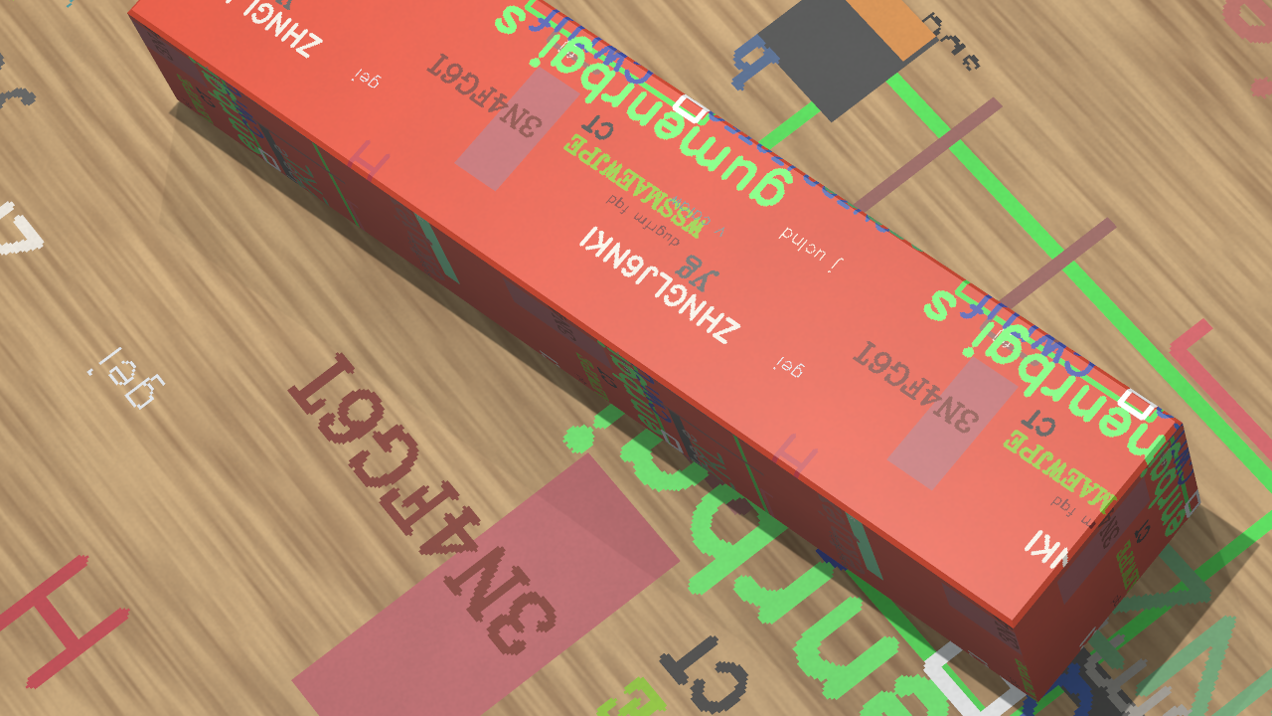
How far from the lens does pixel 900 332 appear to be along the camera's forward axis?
2.742 ft

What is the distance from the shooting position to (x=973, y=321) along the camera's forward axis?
0.834 m

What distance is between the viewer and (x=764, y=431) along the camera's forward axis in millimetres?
833

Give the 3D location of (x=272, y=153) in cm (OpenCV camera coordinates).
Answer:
(-6.6, -3.7, 90.4)

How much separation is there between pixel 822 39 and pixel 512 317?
0.079m

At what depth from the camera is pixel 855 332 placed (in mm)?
837

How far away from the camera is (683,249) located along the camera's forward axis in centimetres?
85.0

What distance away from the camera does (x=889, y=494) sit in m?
0.823

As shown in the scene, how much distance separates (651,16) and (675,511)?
0.325ft

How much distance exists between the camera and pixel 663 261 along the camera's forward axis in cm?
85.0

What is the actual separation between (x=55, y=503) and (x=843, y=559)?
0.145 meters

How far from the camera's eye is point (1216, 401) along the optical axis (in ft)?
2.811

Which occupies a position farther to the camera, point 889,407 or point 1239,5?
point 1239,5

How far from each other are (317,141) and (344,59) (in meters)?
0.016

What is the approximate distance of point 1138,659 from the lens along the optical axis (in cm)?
83.9

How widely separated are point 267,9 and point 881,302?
128 millimetres

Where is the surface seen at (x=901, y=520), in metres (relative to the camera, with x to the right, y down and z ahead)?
(0.044, 0.027, 0.821)

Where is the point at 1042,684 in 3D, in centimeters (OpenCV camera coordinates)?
(6.8, 5.4, 83.5)

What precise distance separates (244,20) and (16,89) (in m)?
0.064
